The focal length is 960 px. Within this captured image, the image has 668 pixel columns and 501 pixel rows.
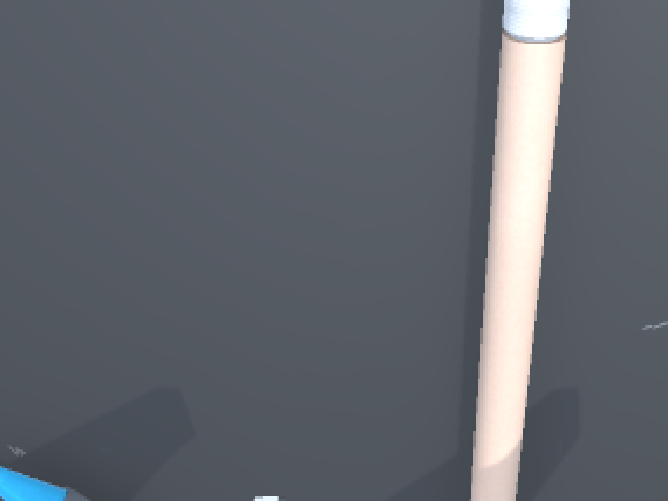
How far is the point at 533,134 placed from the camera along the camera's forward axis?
14.7 cm

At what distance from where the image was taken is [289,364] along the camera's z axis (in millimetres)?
190

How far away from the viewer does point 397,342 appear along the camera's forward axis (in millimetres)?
183

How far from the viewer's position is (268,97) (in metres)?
0.161

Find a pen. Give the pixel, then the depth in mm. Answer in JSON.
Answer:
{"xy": [516, 223], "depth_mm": 156}

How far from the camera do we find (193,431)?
20.3 cm

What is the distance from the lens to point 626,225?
0.164 metres
